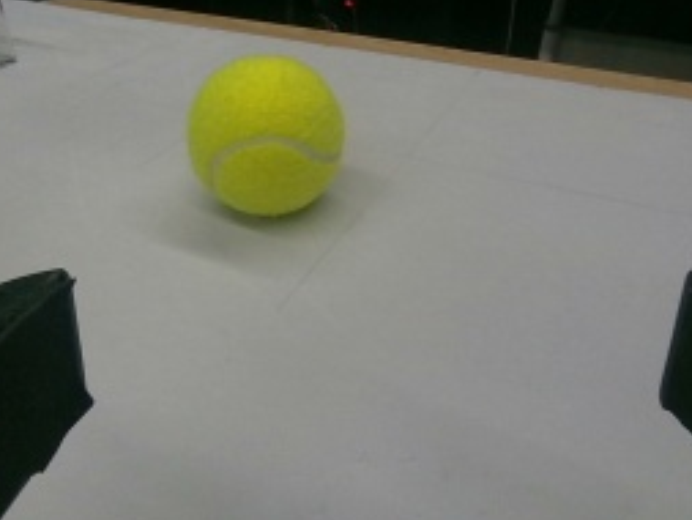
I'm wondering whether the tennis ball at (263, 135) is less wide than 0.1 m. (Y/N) Y
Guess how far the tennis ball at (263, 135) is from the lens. ~22.3 cm
